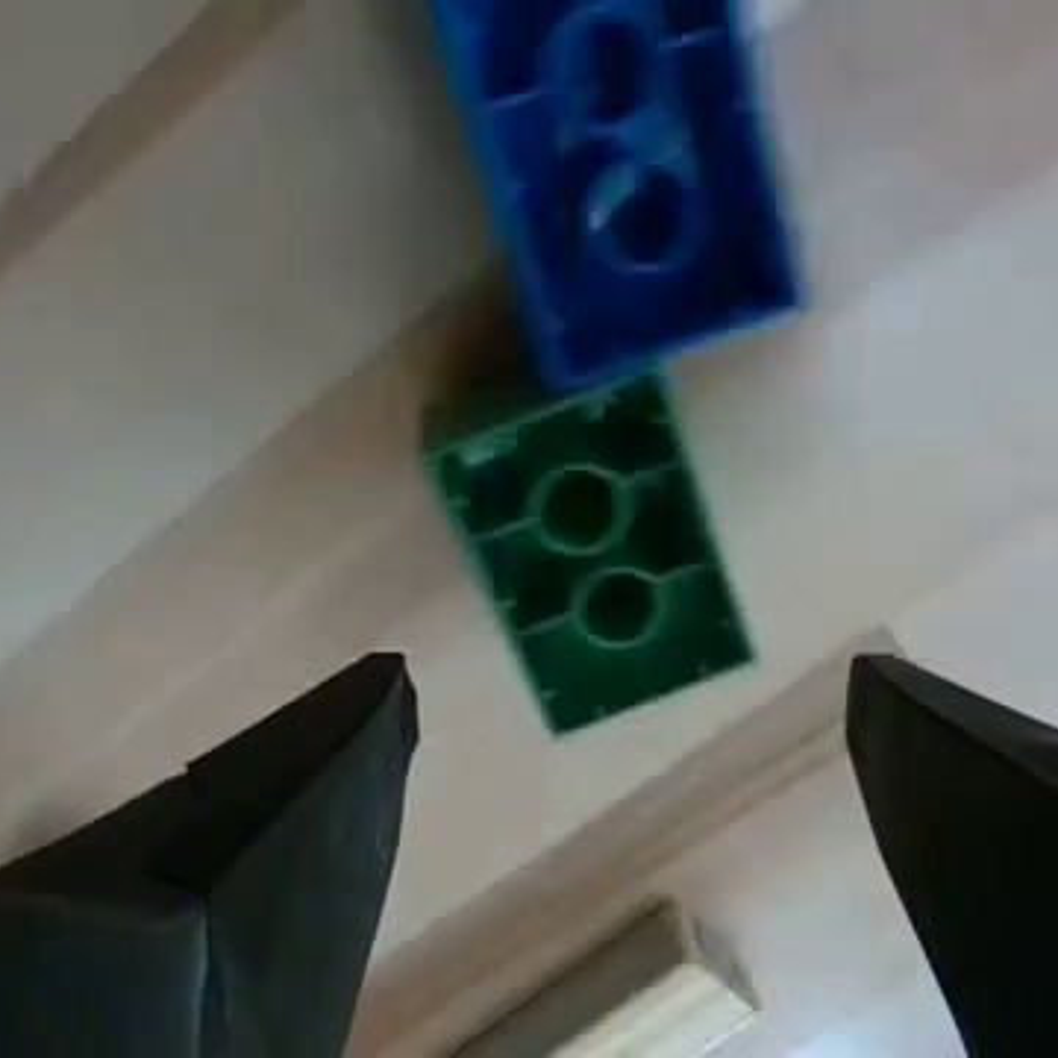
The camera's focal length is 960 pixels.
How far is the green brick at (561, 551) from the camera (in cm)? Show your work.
True size ≈ 3.0 cm
Edges: (479, 581), (700, 501)
Size in pixels = √((700 - 479)² + (581 - 501)²) = 235 px
Distance from the camera = focal length × true size / size in pixels = 960 × 3.0 / 235 = 12.3 cm
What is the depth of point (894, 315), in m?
0.140
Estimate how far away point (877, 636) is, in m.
0.165
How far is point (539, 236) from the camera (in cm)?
10.7
